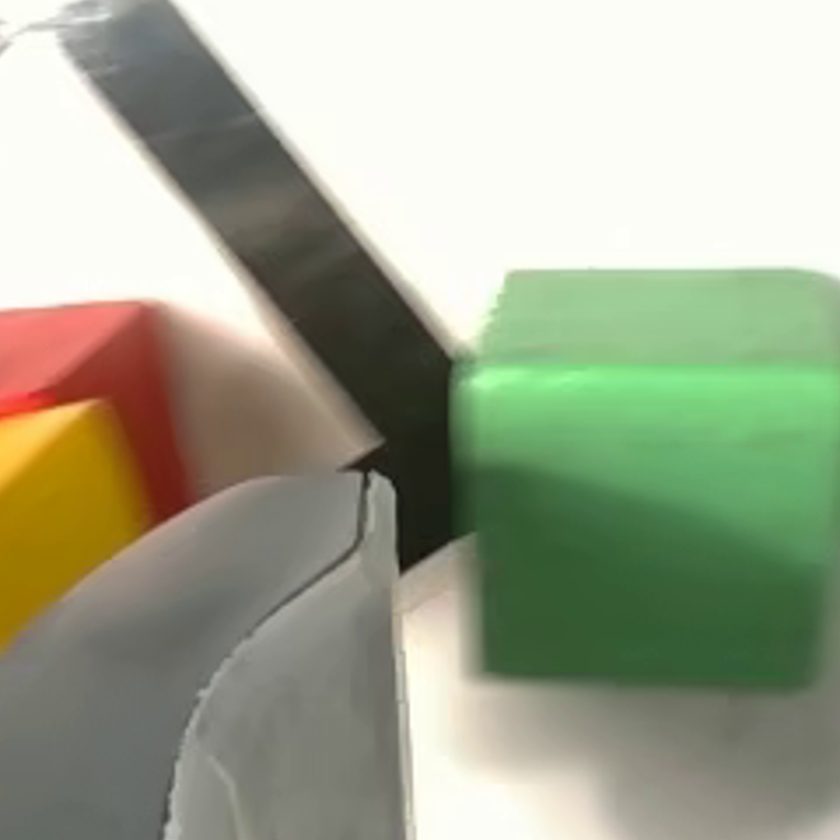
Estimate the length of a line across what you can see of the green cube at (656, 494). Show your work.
True span ≈ 5.1 cm
Endpoints: (656, 271), (656, 684)
Apparent span = 684 - 271 = 413 px
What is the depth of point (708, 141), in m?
0.166
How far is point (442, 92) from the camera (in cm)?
16.9
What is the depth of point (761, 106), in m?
0.162
